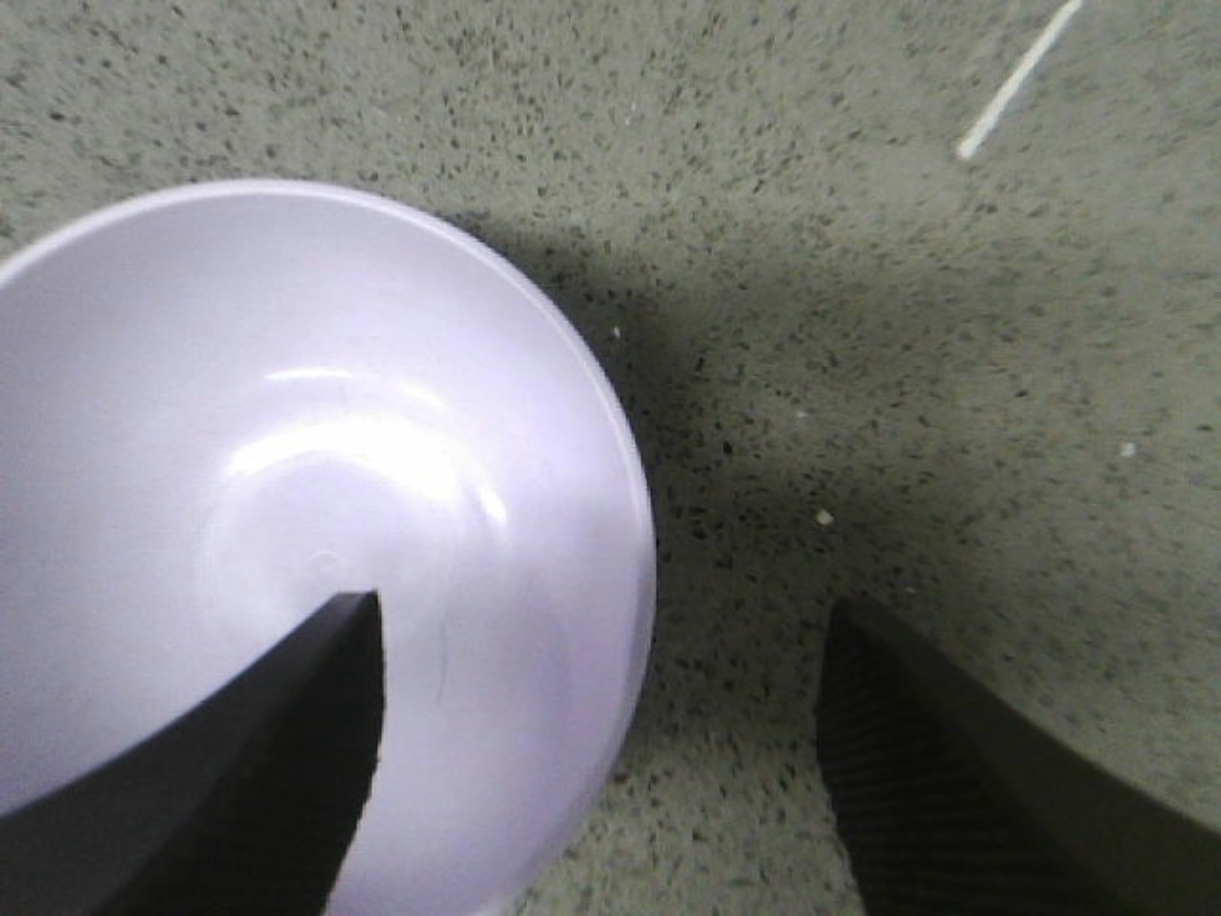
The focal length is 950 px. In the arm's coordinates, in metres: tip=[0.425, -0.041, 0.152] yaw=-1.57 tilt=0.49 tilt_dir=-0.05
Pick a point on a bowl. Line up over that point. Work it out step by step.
Bowl: pixel (287, 395)
Spot straight below the gripper: (600, 634)
Offset right in the image ≈ -0.065 m
Offset up in the image ≈ 0.045 m
Image right, in the arm's axes = (cos(yaw), sin(yaw)) = (cos(-1.57), sin(-1.57)) = (0.001, -1.000)
Image up, in the arm's axes = (-sin(yaw), cos(yaw)) = (1.000, 0.001)
Move = offset right * image right + offset up * image up = -0.065 * (0.001, -1.000) + 0.045 * (1.000, 0.001) = (0.045, 0.065) m
Goal = tip + move = (0.425, -0.041) + (0.045, 0.065) = (0.470, 0.024) m
Distance to move = sqrt(0.045^2 + 0.065^2) = 0.079 m
Lined up before the move (within 0.02 m)? 0.079 >= 0.02, so no
